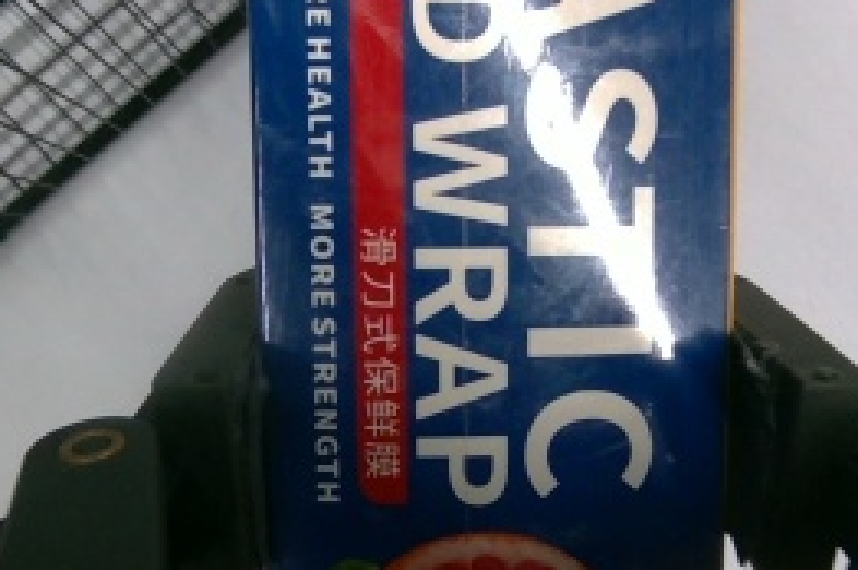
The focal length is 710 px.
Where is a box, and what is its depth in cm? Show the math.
Location: (492, 37)
Endpoints: (263, 291), (725, 291)
Apparent size = 725 − 263 = 462 px
Physical size ≈ 4.4 cm
Depth = focal length × physical size ÷ apparent size = 710 × 4.4 ÷ 462 = 6.8 cm
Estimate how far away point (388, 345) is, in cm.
6.7
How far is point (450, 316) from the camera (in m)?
0.067
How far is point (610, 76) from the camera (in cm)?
6.6
